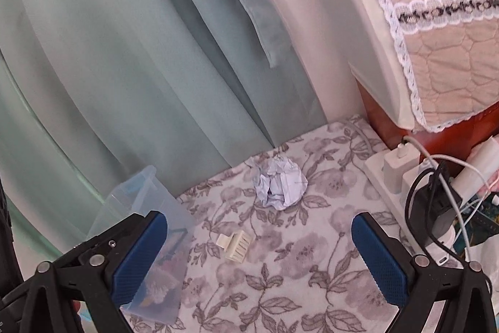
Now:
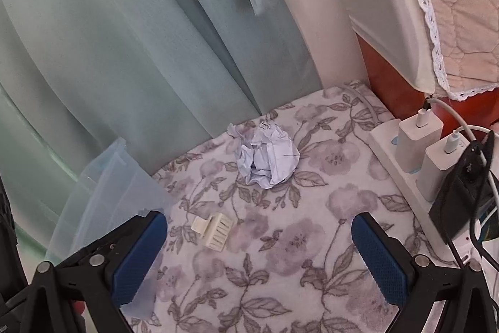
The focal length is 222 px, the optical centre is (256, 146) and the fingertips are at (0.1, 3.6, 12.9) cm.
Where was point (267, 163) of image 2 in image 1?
[281, 189]
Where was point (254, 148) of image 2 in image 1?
[270, 177]
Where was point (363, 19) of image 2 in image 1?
[358, 66]
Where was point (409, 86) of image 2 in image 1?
[394, 124]
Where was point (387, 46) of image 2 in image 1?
[376, 91]
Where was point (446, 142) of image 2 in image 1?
[418, 169]
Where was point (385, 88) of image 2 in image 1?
[379, 122]
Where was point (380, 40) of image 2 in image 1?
[371, 85]
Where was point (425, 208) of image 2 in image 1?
[406, 221]
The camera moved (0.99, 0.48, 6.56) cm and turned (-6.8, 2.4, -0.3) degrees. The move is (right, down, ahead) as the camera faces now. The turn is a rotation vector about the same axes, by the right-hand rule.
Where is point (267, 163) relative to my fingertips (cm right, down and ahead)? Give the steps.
In image 1: (281, 189)
Lens distortion: small
Corrected for the turn = (281, 189) rotated by (6.8, -2.4, 0.3) degrees = (271, 162)
Shift in x = 271 - 267 = 4 px, too small to triangulate
Estimated depth ≈ 29.3 cm
Right of the camera ≈ 1.6 cm
Down from the camera ≈ 2.3 cm
Offset = (right, down, depth) - fingertips = (1.6, 2.3, 29.3) - (0.1, 3.6, 12.9) = (1.5, -1.3, 16.4) cm
If I closed now, would that point be between the fingertips? no
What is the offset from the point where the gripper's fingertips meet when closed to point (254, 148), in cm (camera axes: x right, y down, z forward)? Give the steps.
In image 1: (270, 177)
Lens distortion: small
Corrected for the turn = (270, 177) rotated by (6.8, -2.4, 0.3) degrees = (260, 150)
Shift in x = 260 - 254 = 6 px, too small to triangulate
Estimated depth ≈ 28.8 cm
Right of the camera ≈ -0.1 cm
Down from the camera ≈ 0.4 cm
Offset = (right, down, depth) - fingertips = (-0.1, 0.4, 28.8) - (0.1, 3.6, 12.9) = (-0.2, -3.2, 15.9) cm
If I closed now, would that point be between the fingertips? no
